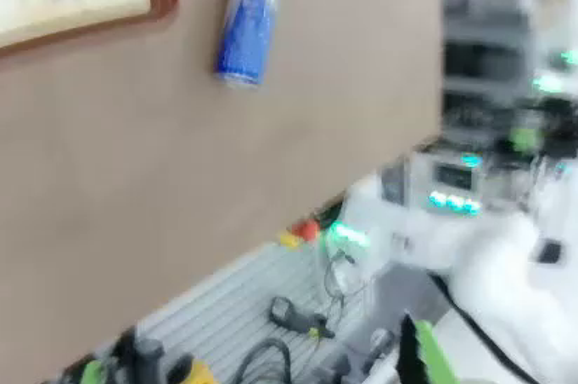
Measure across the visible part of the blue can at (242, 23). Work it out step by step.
Actual span ≈ 5.3 cm
Edges: (224, 20), (271, 29)
Span in the image = √((271 − 224)² + (29 − 20)²) = 48 px
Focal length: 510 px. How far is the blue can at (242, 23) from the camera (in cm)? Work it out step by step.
Distance from the camera = focal length × actual span / span in the image = 510 × 5.3 / 48 = 56.3 cm
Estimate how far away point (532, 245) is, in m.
0.858
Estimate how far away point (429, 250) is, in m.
0.917
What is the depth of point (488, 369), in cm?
278.9
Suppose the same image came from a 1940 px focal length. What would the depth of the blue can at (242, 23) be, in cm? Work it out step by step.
Distance from the camera = focal length × actual span / span in the image = 1940 × 5.3 / 48 = 214.2 cm
